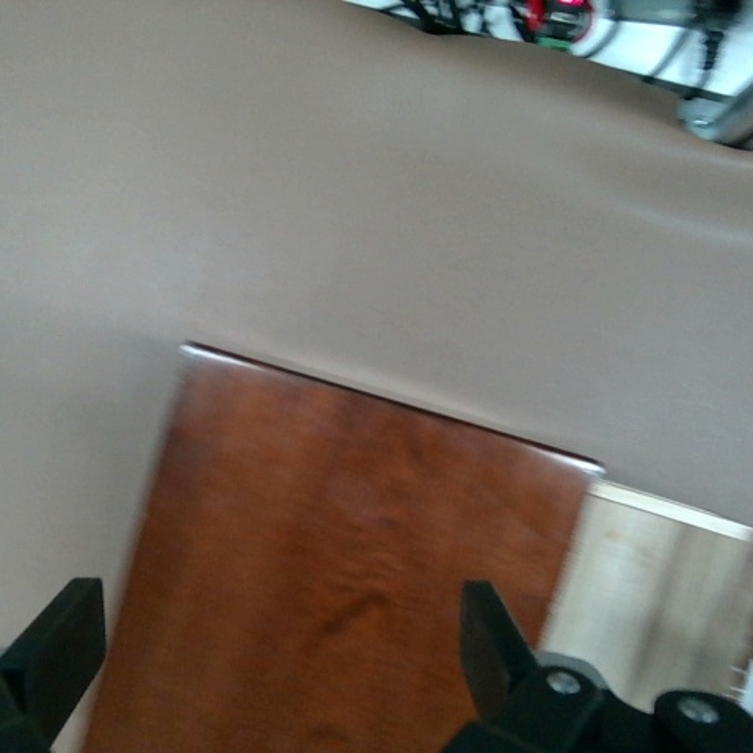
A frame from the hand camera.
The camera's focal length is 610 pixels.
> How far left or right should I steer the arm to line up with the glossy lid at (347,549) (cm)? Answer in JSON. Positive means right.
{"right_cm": 3}
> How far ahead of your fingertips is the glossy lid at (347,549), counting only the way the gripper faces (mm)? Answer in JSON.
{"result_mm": 199}
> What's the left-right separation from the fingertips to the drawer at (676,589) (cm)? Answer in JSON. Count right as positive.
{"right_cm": 26}
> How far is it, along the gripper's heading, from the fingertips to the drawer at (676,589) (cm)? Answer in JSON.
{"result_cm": 25}
